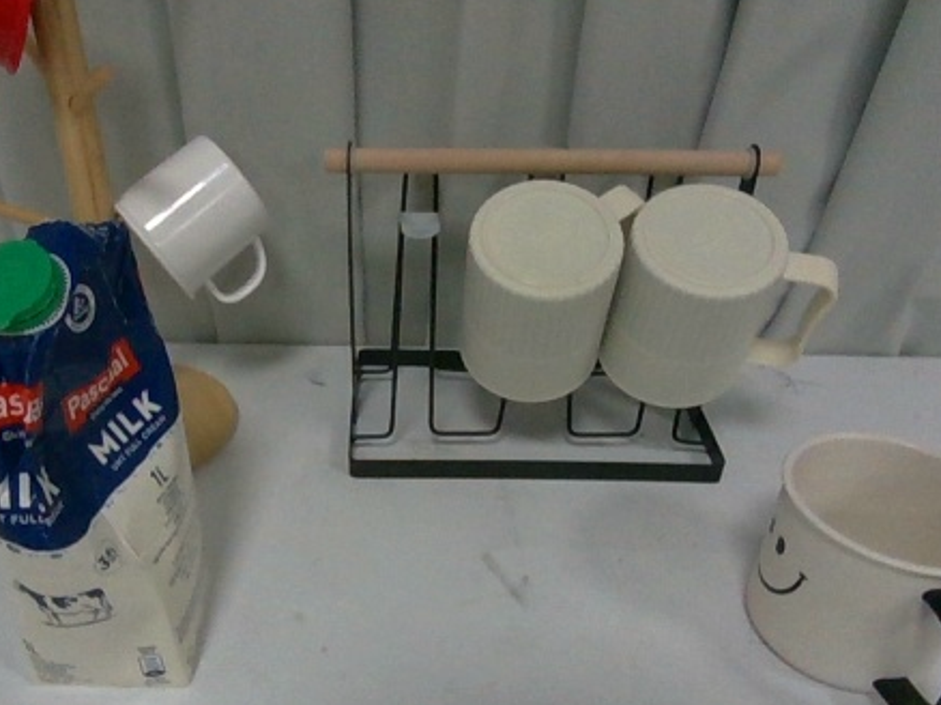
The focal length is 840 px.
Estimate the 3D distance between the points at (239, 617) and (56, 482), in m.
0.15
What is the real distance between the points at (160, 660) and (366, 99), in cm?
34.9
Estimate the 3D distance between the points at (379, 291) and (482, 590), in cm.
23.6
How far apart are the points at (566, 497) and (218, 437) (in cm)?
22.1
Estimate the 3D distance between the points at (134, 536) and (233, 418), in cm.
22.0
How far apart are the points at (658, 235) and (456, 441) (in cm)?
18.8
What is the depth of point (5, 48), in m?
0.39
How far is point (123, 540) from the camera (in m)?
0.34
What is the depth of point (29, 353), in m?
0.29
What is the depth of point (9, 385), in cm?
29.4
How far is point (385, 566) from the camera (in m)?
0.48
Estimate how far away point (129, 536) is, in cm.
34.0
